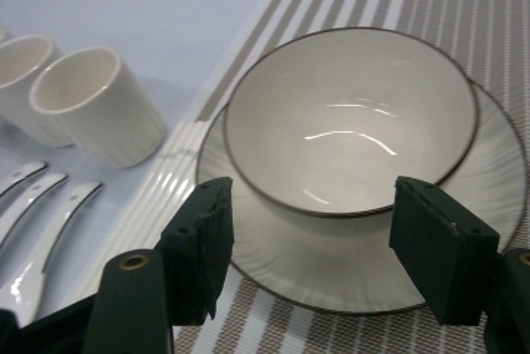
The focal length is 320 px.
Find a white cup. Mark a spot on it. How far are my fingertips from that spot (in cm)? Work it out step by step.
Where the fingertips would meet: at (309, 196), depth: about 11.2 cm
White cup: at (83, 84), depth: about 23.5 cm
Ahead = object depth - fingertip depth = 23.5 - 11.2 = 12.3 cm
Right of the fingertips: about -15.7 cm
Down from the fingertips: about -7.5 cm
Total distance = sqrt(ahead^2 + right^2 + down^2) = sqrt(12.3^2 + (-15.7)^2 + (-7.5)^2) = 21.3 cm
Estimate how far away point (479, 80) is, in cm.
24.0
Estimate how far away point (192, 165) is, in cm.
23.2
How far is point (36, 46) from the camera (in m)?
0.250
